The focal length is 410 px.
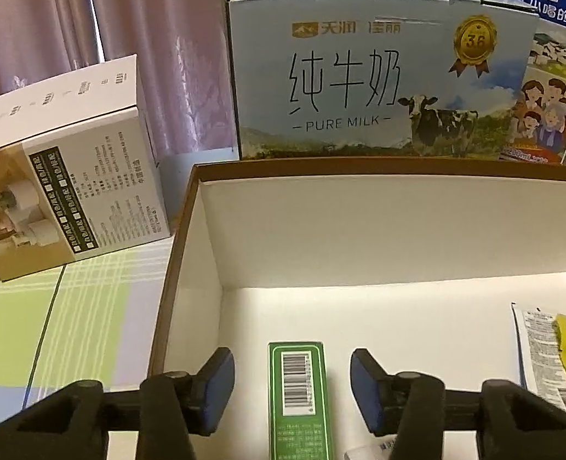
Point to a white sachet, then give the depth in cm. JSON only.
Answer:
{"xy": [539, 353], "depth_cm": 24.9}

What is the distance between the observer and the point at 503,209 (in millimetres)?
261

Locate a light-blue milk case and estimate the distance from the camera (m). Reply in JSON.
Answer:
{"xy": [381, 85], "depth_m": 0.306}

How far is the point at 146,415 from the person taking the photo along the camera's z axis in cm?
7.8

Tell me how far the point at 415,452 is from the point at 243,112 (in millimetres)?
273

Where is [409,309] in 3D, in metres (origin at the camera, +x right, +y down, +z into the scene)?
(0.095, 0.059, 0.296)

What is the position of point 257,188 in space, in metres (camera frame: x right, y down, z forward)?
(-0.015, -0.025, 0.249)

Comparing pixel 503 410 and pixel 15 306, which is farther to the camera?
pixel 15 306

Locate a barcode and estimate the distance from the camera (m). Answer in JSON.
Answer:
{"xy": [301, 403], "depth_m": 0.191}

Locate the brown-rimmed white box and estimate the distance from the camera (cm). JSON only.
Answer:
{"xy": [392, 244], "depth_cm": 28.2}

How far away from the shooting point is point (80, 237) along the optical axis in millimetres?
324

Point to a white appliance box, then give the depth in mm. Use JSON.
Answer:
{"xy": [57, 172], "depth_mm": 277}

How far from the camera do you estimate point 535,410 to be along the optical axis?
7.3 cm

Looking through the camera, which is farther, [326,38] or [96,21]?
[96,21]

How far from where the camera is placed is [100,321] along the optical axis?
0.296m

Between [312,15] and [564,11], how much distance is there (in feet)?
0.918

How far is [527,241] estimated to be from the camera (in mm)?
284

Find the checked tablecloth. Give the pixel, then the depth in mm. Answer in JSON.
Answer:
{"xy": [30, 327], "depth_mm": 290}

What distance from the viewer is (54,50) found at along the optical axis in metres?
1.016

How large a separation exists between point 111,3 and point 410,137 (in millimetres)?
1024

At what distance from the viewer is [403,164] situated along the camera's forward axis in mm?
242

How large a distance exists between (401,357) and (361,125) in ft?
0.609
